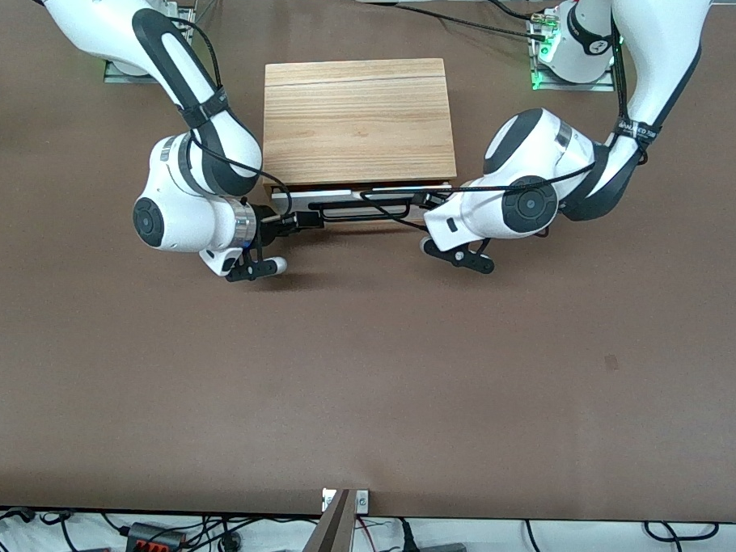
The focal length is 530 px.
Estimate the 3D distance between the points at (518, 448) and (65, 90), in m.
1.288
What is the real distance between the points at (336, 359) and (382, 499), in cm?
27.0
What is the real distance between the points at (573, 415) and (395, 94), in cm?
69.9
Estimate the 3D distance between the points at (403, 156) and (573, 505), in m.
0.705
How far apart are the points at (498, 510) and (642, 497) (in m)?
0.267
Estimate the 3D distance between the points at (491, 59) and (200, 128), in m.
0.860
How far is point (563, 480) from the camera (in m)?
0.977
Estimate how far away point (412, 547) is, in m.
0.945
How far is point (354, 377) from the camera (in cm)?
103.9
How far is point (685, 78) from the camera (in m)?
0.633
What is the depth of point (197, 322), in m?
1.075
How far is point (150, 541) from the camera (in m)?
0.923
